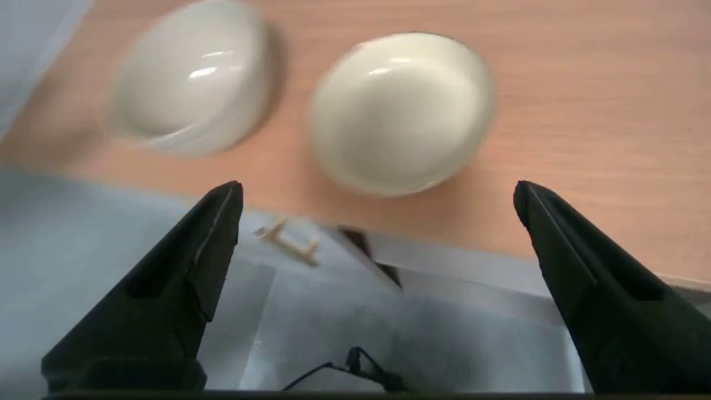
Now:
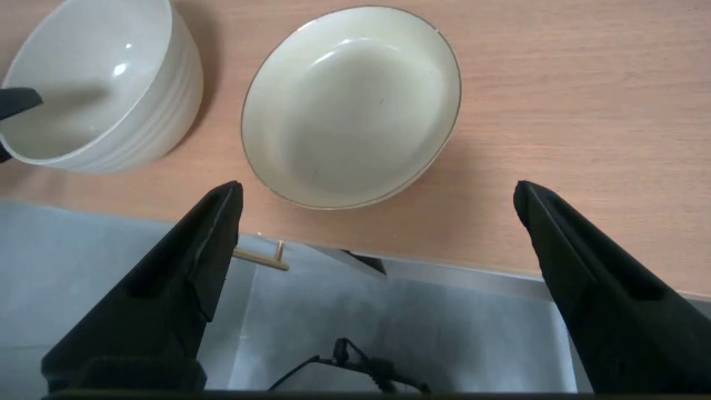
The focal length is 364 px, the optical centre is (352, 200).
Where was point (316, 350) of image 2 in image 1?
[328, 358]
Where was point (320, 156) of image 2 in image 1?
[368, 153]
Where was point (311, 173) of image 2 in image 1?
[360, 167]
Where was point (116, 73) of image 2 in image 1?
[199, 77]
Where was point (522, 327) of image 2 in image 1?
[535, 353]
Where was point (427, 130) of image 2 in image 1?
[461, 137]
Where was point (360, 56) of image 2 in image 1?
[407, 73]
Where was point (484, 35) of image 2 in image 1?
[514, 61]
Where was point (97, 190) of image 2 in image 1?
[169, 174]
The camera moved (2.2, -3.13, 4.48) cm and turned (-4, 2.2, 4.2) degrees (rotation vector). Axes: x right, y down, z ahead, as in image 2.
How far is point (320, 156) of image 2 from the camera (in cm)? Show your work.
In image 1: (368, 153)
Lens distortion: small
Without the rotation = (368, 153) rotated by (4, -2.2, -4.2) degrees = (350, 126)
Parallax in x = 350 - 320 = 30 px
Pixels from centre = 350 - 352 = -2 px
Depth = (focal length * move right - pixels from centre * move ahead) / parallax = (364 * 2.2 - (-2) * 4.48) / 30 = (800.8 - (-8.96)) / 30 = 809.76 / 30 = 27.0 cm
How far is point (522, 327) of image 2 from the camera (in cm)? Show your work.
In image 1: (535, 353)
Lens distortion: small
Without the rotation = (535, 353) rotated by (4, -2.2, -4.2) degrees = (523, 309)
Parallax in y = 309 - 327 = -18 px
Pixels from centre = 309 - 200 = 109 px
Depth = (focal length * move down - pixels from centre * move ahead) / parallax = (364 * (-3.13) - 109 * 4.48) / (-18) = (-1139.32 - 488.32) / (-18) = -1627.64 / (-18) = 90.4 cm
